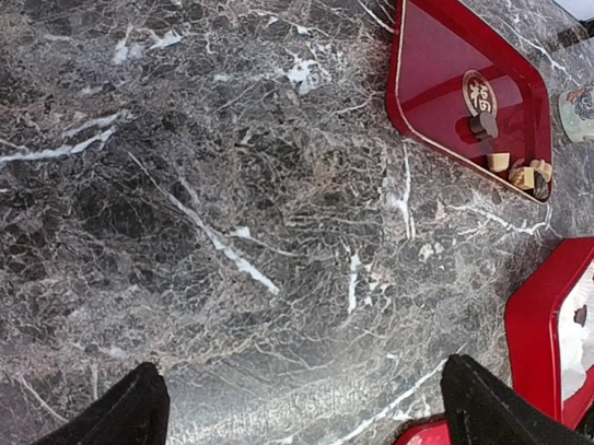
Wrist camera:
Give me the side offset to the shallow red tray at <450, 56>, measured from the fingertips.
Probably 0.138 m to the right.

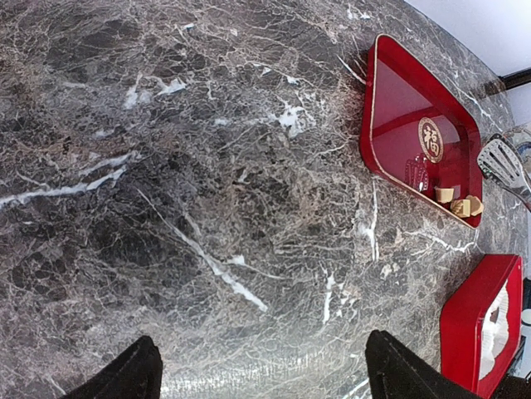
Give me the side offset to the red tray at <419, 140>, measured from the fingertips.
Probably 0.175 m to the right.

